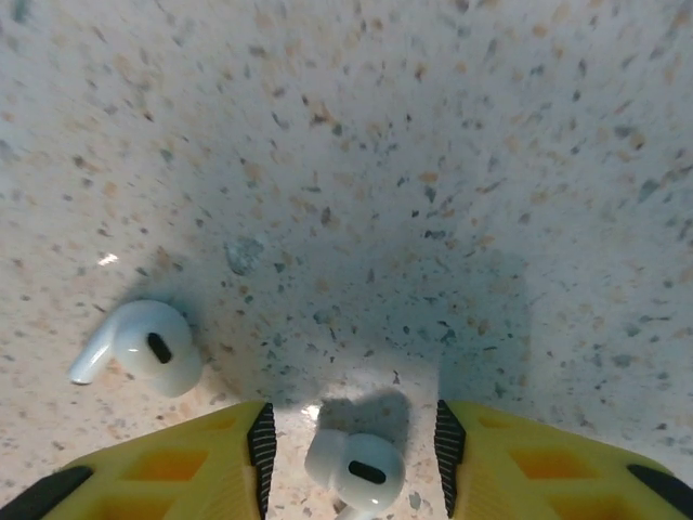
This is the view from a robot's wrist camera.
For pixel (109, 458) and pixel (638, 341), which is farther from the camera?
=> Pixel (638, 341) is the farther one.
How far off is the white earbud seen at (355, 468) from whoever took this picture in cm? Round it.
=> Close to 9 cm.
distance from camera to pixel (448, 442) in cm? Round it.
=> 8 cm.
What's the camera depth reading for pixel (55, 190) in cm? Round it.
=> It's 9 cm away.
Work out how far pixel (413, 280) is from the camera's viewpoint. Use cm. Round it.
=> Estimated at 9 cm.
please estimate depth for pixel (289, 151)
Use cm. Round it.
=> Roughly 8 cm from the viewpoint.
